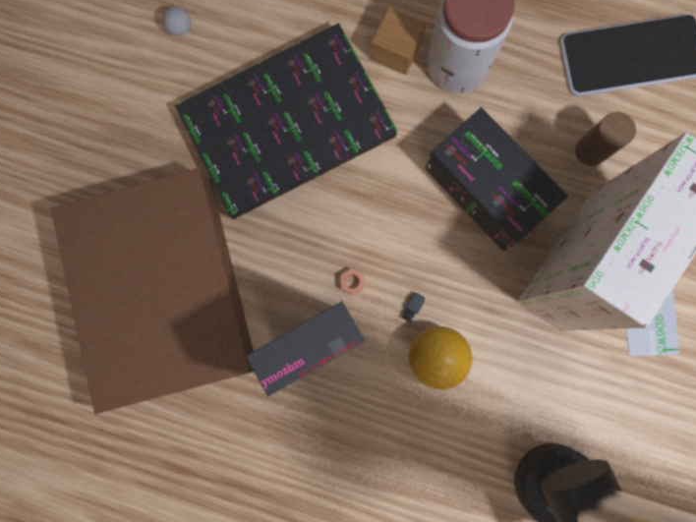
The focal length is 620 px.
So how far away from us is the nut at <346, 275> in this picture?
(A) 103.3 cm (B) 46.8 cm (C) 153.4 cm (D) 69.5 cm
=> D
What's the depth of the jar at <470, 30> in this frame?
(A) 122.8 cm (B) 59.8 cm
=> B
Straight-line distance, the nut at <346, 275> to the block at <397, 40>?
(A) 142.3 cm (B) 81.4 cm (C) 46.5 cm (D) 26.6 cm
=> D
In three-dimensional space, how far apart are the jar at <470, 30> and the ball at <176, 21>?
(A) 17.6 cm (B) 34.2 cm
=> B
